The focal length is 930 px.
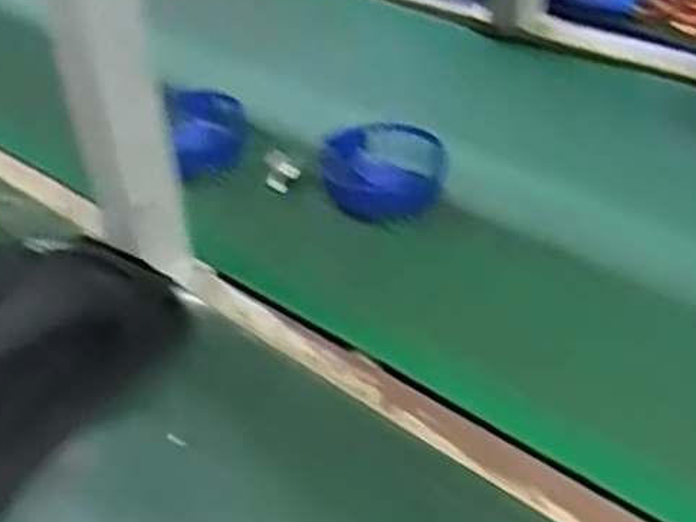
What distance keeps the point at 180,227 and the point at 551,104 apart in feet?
1.163

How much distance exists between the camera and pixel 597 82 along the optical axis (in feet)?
2.556

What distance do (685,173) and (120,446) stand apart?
1.762 ft

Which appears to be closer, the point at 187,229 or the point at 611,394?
the point at 187,229

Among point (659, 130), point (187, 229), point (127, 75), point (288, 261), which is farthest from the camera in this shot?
point (659, 130)

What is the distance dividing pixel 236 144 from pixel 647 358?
399 millimetres

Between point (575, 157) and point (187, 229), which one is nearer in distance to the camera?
point (187, 229)

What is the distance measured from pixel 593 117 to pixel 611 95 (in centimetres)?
2.3

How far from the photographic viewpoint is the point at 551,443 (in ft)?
2.611

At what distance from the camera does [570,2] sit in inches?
33.38

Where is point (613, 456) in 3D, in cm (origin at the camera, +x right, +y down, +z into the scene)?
(22.3, 16.4, 80.0)

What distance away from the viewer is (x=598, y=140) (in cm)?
79.4

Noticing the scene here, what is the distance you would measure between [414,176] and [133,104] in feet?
0.685

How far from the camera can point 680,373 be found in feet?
2.662

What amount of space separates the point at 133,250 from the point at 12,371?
117 mm

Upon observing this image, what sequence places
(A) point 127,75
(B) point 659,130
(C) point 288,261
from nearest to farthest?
1. (A) point 127,75
2. (C) point 288,261
3. (B) point 659,130

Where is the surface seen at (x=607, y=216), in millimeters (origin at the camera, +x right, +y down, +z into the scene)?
(224, -39, 811)

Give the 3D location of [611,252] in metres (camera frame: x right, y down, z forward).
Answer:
(0.228, -0.008, 0.815)

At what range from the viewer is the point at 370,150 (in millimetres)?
687

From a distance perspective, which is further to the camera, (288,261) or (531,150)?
(531,150)

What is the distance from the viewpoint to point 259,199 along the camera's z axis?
0.637m

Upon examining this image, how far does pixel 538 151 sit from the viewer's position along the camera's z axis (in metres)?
0.796

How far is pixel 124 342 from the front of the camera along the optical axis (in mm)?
535
